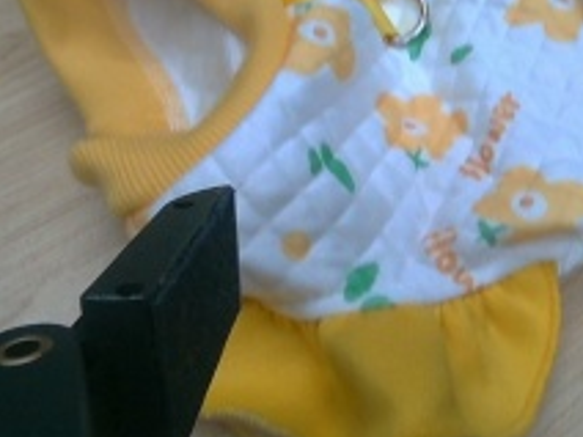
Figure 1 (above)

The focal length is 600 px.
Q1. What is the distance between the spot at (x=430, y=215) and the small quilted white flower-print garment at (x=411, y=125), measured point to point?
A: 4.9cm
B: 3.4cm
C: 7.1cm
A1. B

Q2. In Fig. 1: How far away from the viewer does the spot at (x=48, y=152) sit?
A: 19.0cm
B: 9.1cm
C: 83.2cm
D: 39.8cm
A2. A

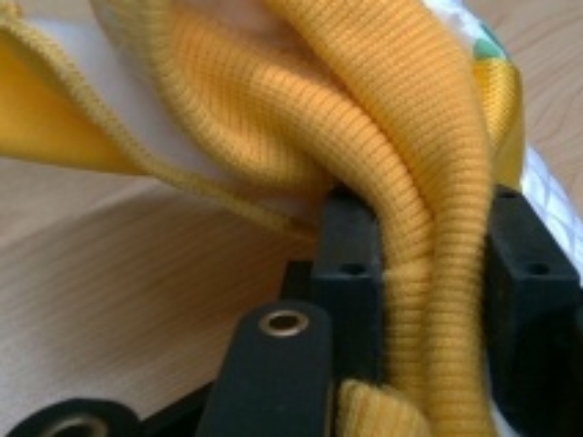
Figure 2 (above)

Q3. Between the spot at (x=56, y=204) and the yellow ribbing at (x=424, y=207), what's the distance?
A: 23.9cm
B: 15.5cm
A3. B

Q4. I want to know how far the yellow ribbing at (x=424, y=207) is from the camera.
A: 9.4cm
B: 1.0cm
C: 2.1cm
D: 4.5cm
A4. A

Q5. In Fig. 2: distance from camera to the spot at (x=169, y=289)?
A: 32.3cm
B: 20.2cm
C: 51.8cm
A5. B

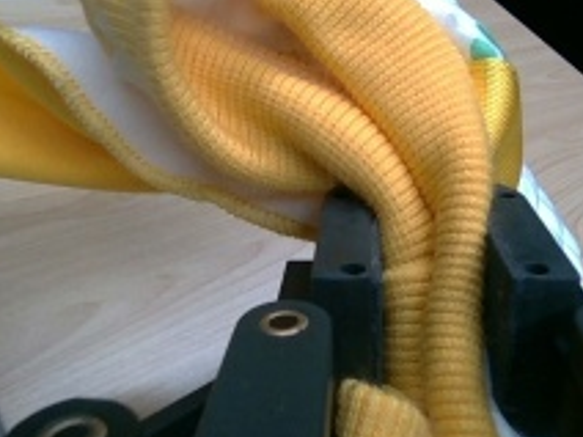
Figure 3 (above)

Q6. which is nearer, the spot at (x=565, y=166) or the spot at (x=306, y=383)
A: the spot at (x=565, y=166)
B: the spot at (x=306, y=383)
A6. B

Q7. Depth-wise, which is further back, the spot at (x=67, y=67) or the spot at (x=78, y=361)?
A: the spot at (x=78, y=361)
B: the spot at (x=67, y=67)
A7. A

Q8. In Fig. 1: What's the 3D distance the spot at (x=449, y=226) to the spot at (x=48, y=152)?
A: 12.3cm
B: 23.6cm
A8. A

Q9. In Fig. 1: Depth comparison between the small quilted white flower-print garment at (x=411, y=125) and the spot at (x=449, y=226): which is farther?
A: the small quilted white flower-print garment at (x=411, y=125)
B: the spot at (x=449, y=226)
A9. A

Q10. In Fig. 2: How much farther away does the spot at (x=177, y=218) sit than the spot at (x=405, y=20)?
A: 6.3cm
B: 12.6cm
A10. B

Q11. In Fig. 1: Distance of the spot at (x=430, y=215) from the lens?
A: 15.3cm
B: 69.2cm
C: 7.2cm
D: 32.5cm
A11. A

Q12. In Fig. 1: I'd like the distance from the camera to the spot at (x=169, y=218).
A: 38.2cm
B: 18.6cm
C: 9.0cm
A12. C

